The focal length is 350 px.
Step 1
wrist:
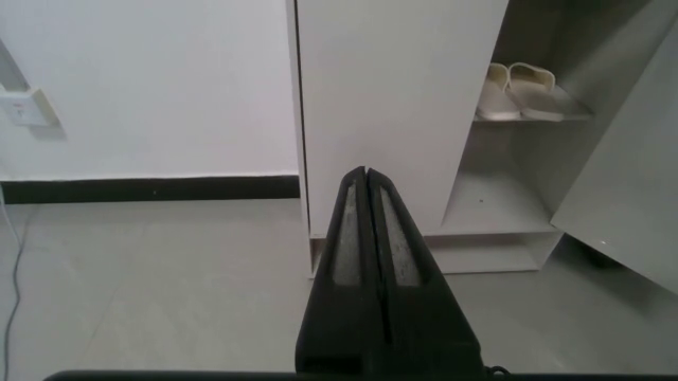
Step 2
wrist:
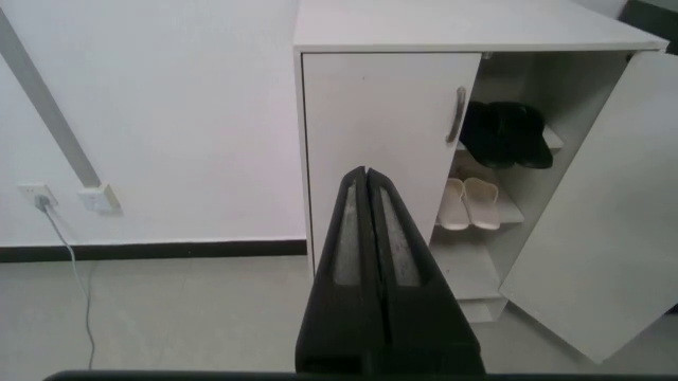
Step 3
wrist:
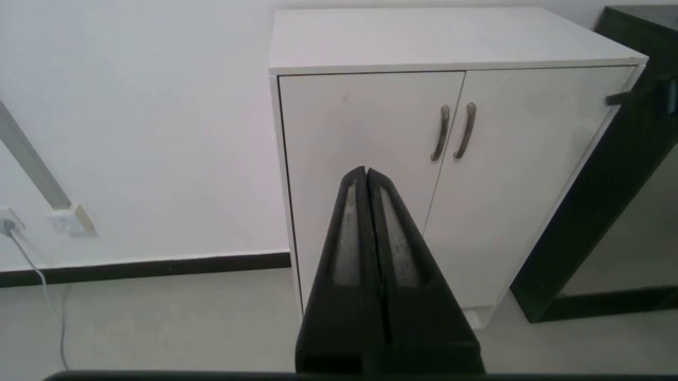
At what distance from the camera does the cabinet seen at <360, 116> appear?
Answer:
19.7 inches from the camera.
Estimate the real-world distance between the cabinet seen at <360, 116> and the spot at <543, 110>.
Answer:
Roughly 11.4 inches.
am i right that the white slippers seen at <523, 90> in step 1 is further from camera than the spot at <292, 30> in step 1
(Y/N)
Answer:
Y
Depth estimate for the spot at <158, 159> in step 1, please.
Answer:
Roughly 34.9 inches.
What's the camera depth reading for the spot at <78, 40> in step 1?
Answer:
Depth: 27.5 inches.
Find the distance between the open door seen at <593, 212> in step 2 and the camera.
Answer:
Close to 26.6 inches.
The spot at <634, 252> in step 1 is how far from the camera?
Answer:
That's 24.5 inches.
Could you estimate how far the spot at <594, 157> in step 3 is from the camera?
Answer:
Approximately 30.5 inches.
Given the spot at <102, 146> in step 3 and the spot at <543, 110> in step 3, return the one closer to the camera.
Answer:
Pretty sure it's the spot at <543, 110> in step 3.
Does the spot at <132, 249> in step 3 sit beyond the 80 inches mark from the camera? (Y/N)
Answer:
N
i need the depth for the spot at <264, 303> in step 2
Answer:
It's roughly 42.8 inches from the lens.
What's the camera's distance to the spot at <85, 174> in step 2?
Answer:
That's 37.1 inches.
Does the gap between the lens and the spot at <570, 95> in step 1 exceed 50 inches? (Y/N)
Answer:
N
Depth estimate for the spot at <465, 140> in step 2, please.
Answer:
That's 27.0 inches.
